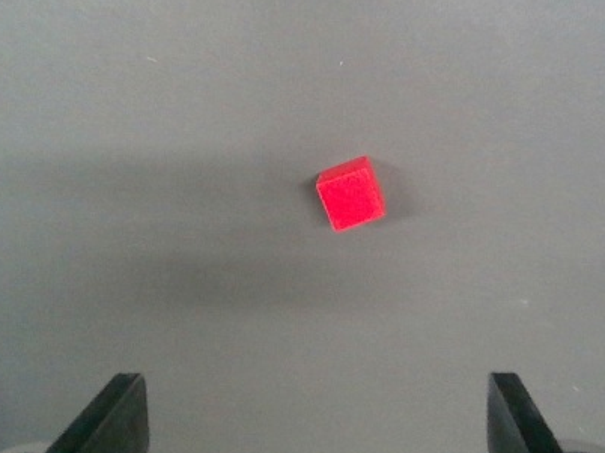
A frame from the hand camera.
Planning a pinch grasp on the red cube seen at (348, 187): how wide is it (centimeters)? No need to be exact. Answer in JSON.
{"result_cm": 4}
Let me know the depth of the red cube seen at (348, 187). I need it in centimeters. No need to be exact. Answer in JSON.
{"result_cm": 38}
